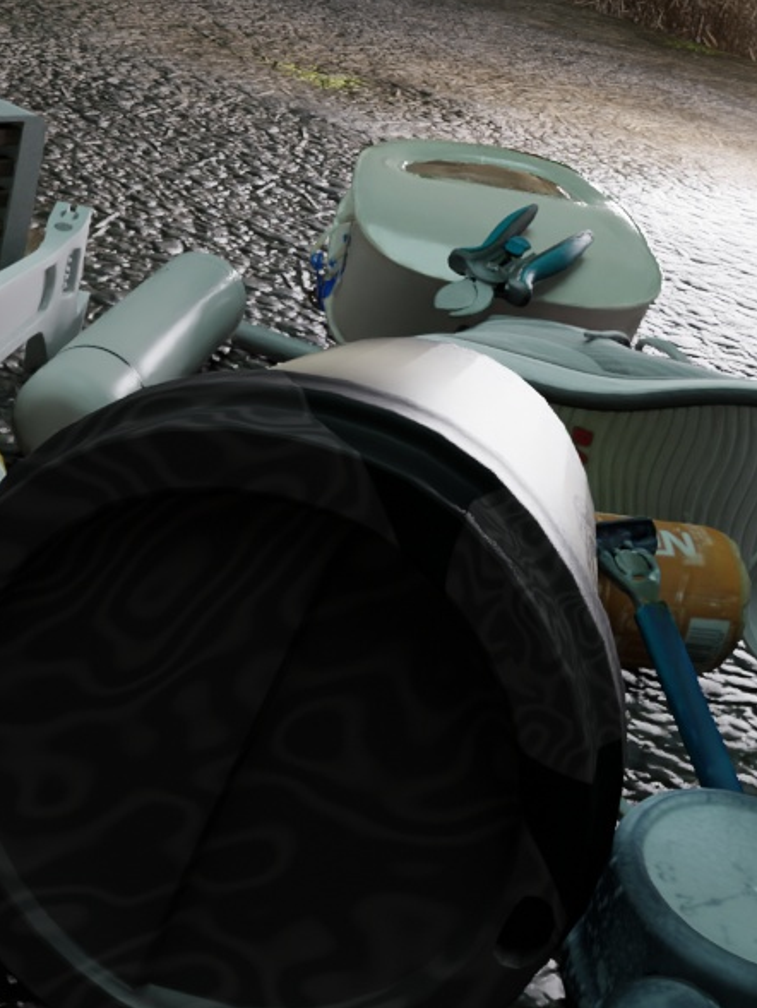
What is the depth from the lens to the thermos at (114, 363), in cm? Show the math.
Opposite edges: (19, 448), (238, 271)
Real size across the line of sight: about 13.6 cm
Size in the image = sqrt((238 - 19)^2 + (448 - 271)^2) = 282 px
Focal length: about 1570 px
Distance from the camera = focal length * real size / size in the image = 1570 * 13.6 / 282 = 75.7 cm
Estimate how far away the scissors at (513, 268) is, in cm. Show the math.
Opposite edges: (451, 316), (586, 229)
Real size across the line of sight: about 8.5 cm
Size in the image = sqrt((586 - 451)^2 + (316 - 229)^2) = 161 px
Distance from the camera = focal length * real size / size in the image = 1570 * 8.5 / 161 = 82.9 cm
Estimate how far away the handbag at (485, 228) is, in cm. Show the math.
Opposite edges: (310, 259), (653, 252)
Real size across the line of sight: about 20.6 cm
Size in the image = sqrt((653 - 310)^2 + (259 - 252)^2) = 343 px
Distance from the camera = focal length * real size / size in the image = 1570 * 20.6 / 343 = 94.3 cm
